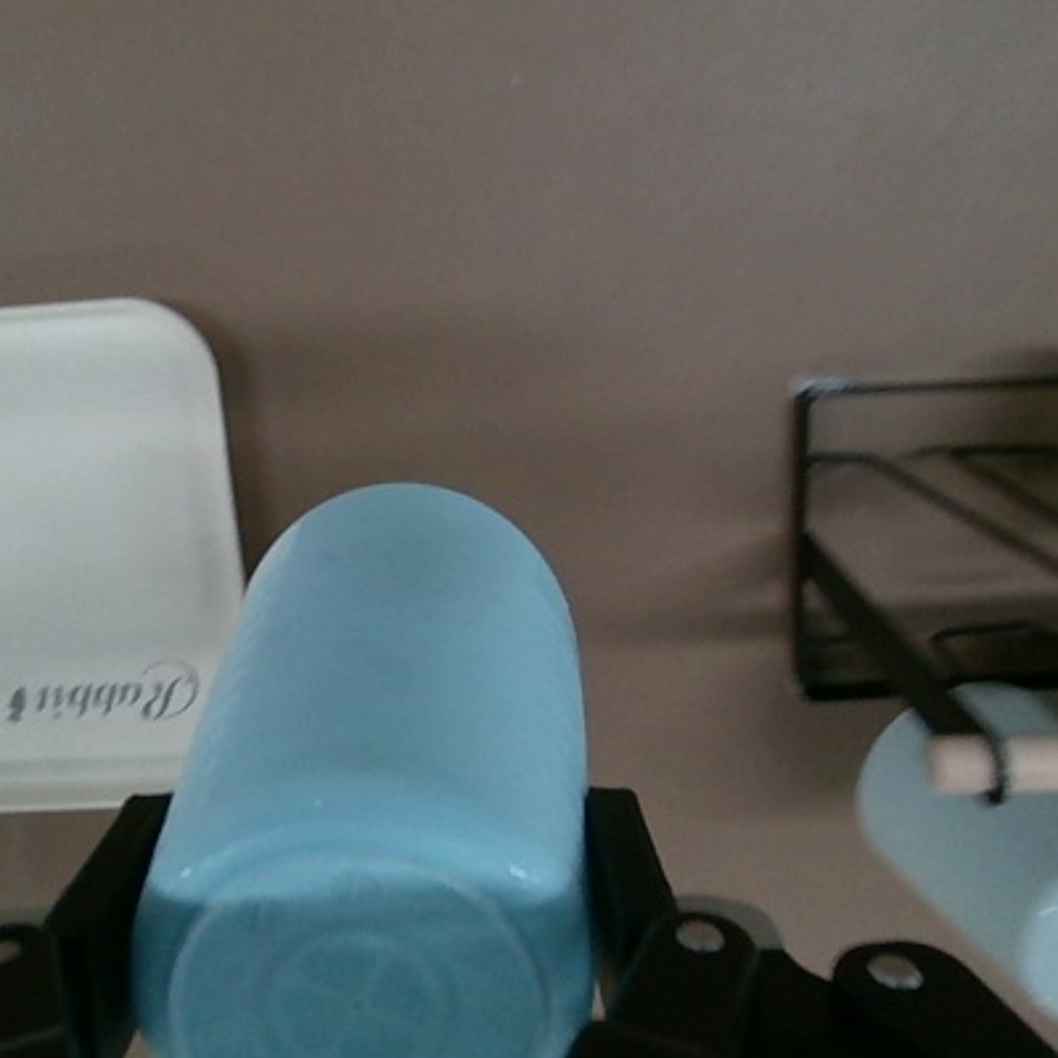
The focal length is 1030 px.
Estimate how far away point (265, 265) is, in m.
0.399
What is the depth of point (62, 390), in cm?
41.3
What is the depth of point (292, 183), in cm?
39.2
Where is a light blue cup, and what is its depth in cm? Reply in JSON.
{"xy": [366, 900], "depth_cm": 11.5}
